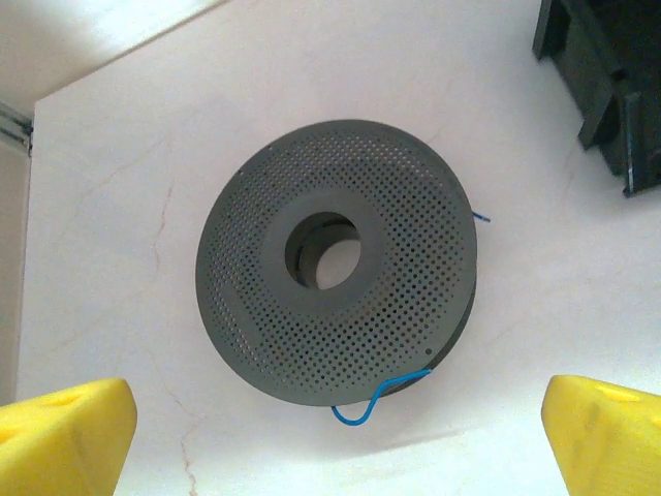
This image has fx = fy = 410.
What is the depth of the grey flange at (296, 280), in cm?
27.1
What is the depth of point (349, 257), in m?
0.337
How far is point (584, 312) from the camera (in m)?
0.272
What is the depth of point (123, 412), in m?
0.091
